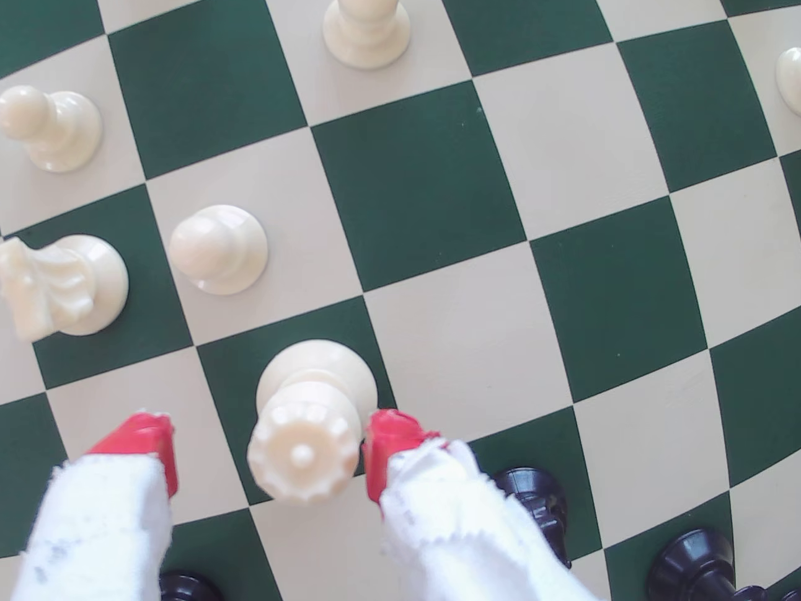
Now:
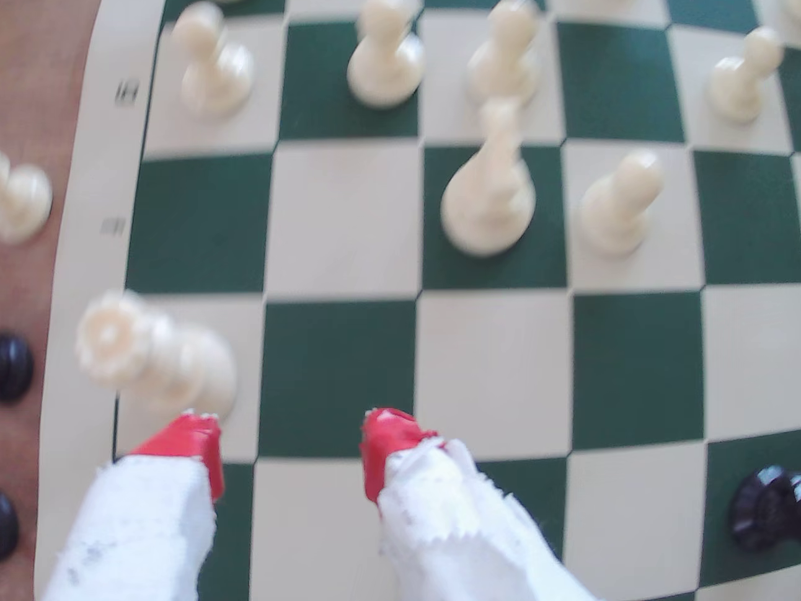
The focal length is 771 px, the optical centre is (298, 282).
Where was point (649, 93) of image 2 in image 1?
[241, 82]
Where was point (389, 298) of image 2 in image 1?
[20, 404]
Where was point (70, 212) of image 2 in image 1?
out of view
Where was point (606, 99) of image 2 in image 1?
[186, 112]
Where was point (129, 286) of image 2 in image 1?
out of view
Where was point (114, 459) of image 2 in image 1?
out of view
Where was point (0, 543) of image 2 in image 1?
out of view
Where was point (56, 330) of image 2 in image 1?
out of view
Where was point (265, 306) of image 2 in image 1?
out of view
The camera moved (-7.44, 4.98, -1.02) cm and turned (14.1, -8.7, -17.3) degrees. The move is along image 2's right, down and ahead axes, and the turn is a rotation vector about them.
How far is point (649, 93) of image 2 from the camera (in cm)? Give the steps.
Same point in image 1: (241, 82)
Lens distortion: too large to triangulate
Estimated depth: about 18.1 cm
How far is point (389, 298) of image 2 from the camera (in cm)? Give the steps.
Same point in image 1: (20, 404)
Lens distortion: too large to triangulate
Estimated depth: about 18.1 cm
